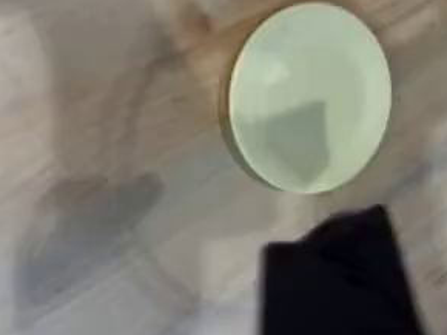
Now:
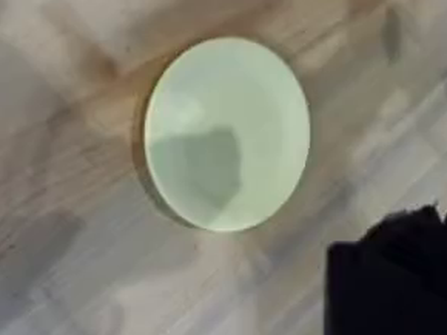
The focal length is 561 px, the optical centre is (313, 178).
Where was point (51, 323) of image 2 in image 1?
[132, 253]
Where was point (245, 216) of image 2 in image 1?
[319, 181]
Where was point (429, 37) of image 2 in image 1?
out of view
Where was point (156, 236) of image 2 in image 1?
[232, 188]
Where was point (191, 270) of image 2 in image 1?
[262, 224]
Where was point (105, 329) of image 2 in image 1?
[178, 266]
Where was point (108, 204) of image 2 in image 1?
[192, 151]
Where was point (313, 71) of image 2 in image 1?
[401, 44]
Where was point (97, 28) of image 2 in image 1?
out of view
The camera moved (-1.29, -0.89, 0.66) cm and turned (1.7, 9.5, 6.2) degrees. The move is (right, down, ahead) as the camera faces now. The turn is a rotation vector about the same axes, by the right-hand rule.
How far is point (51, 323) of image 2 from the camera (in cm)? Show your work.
Match in image 1: (132, 253)
Lens distortion: small
With the camera's turn undone = (132, 253) rotated by (-1.7, -9.5, -6.2) degrees = (32, 302)
Parallax in y = 302 − 323 = -21 px
Pixels from centre = 302 − 178 = 124 px
Depth = (focal length × move down − pixels from centre × move ahead) / parallax = (561 × (-0.89) − 124 × 0.66) / (-21) = (-499.29 − 81.84) / (-21) = -581.13 / (-21) = 27.7 cm
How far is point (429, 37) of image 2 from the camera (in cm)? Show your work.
Match in image 1: out of view, so can't triangulate
Estimated depth ≈ 45.6 cm
